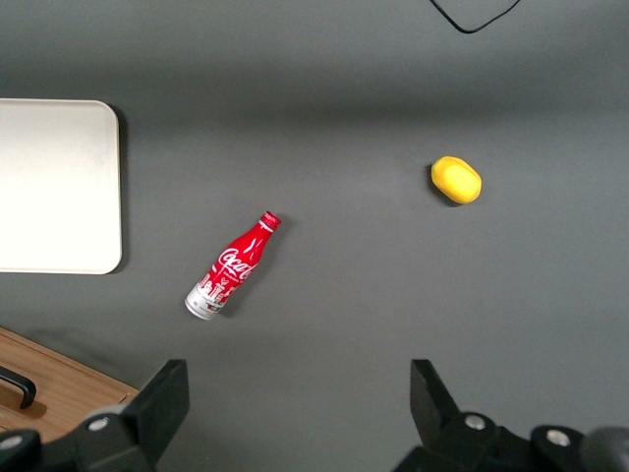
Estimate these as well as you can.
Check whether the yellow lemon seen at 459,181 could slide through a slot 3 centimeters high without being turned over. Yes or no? No
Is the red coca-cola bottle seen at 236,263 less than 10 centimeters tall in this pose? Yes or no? Yes
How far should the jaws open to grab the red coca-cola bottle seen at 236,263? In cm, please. 5.2 centimeters
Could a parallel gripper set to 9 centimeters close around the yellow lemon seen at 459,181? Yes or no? Yes
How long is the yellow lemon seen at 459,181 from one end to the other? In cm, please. 8.1 centimeters
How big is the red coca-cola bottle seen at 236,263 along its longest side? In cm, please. 19.8 centimeters
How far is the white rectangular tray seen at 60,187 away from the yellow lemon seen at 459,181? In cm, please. 61.5 centimeters
